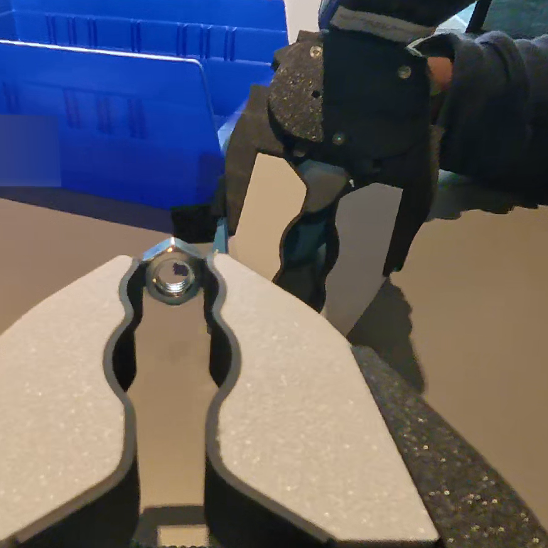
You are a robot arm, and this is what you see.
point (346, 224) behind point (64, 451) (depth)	6.8 inches
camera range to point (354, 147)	9.5 inches
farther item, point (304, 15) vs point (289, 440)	point (304, 15)
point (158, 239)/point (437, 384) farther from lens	point (158, 239)
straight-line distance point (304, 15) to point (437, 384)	32.8 inches
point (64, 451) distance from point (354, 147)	7.9 inches
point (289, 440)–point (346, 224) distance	6.8 inches
